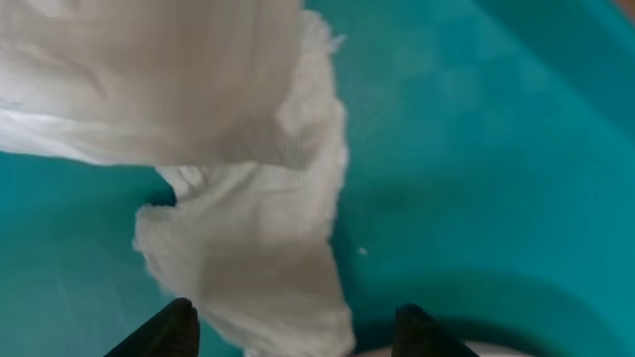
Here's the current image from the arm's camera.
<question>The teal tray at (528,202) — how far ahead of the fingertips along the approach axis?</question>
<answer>about 5.2cm</answer>
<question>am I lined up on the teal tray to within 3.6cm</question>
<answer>no</answer>
